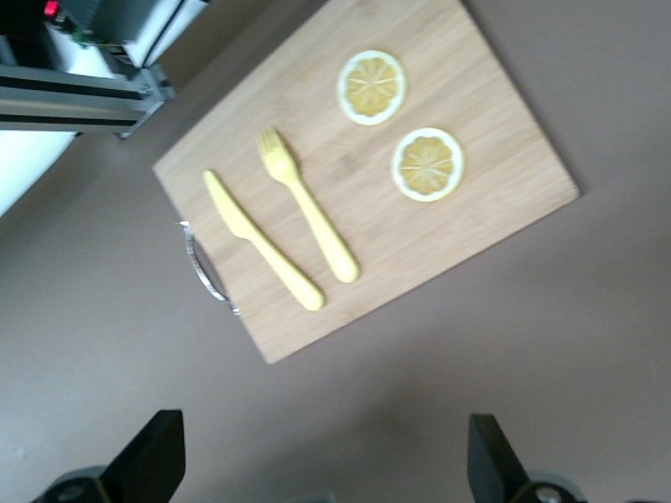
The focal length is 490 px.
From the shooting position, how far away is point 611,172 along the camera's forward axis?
0.349m

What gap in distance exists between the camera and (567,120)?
35.5 centimetres

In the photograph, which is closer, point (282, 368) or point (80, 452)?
point (282, 368)

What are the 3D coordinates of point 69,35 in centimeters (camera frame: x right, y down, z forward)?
(-24.1, -19.6, 44.8)

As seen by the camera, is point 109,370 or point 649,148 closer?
point 649,148

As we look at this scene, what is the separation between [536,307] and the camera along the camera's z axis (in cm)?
39.1

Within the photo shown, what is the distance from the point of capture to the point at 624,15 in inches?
12.85

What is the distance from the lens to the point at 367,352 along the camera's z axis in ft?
1.518

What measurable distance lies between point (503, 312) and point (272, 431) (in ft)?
0.928

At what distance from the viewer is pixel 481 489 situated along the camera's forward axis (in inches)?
5.12

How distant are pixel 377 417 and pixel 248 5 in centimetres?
40.5

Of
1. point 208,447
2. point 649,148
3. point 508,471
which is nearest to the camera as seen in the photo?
point 508,471

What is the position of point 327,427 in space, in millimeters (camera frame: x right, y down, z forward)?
(-8, 180, 497)

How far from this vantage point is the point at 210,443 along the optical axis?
56.7 cm

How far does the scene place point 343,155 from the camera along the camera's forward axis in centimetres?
42.0

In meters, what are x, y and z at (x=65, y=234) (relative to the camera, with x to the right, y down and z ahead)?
(-0.324, -0.020, 0.599)

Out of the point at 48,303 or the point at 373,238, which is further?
the point at 48,303

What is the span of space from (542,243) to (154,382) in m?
0.461

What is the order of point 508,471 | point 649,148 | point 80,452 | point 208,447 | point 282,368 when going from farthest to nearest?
point 80,452 > point 208,447 > point 282,368 > point 649,148 > point 508,471

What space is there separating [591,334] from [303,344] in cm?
25.6

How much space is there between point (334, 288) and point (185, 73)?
0.260 metres

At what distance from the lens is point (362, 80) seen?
15.79 inches

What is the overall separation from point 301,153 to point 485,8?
19.1 cm
